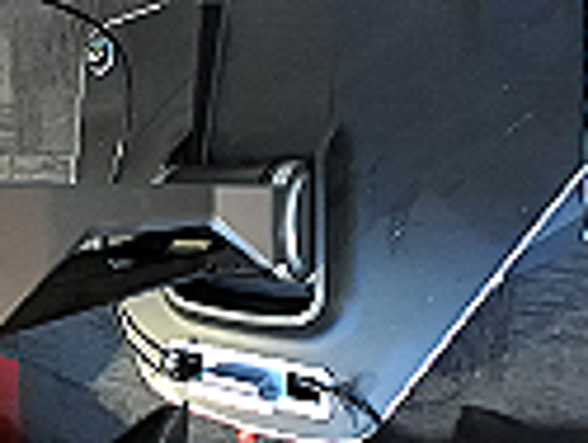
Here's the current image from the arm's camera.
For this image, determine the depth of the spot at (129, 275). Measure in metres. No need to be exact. 0.25 m
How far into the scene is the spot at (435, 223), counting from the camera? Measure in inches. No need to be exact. 16 in
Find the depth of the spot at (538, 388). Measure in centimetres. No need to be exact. 66 cm
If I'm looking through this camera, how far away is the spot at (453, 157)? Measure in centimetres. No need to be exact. 41 cm
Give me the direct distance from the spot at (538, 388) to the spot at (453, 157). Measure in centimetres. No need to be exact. 46 cm
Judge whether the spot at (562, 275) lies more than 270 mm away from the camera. Yes
